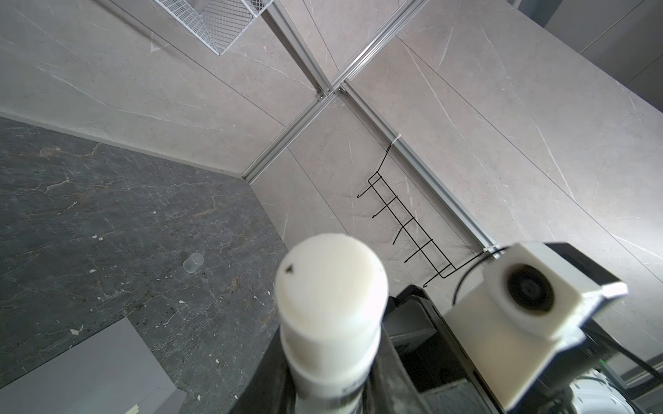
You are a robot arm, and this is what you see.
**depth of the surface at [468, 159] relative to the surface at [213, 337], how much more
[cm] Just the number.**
26.6

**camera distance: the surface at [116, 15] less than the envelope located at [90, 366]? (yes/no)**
no

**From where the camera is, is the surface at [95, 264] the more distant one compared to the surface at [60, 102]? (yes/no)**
no

